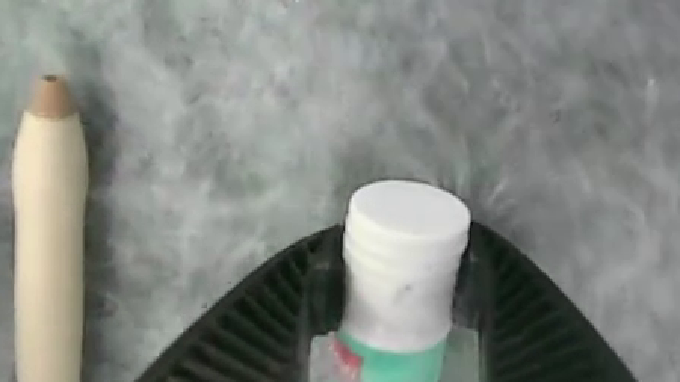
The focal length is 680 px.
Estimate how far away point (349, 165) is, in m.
0.119
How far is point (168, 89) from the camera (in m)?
0.114
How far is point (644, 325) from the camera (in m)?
0.132
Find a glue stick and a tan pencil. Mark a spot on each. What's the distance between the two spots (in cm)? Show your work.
Glue stick: pixel (405, 228), depth: about 10.7 cm
Tan pencil: pixel (50, 165), depth: about 11.4 cm
Difference in the image plane: about 6.0 cm
Depth difference = 11.4 - 10.7 = 0.7 cm
Distance = sqrt(difference in the image plane^2 + depth difference^2) = sqrt(6.0^2 + 0.7^2) = 6.0 cm
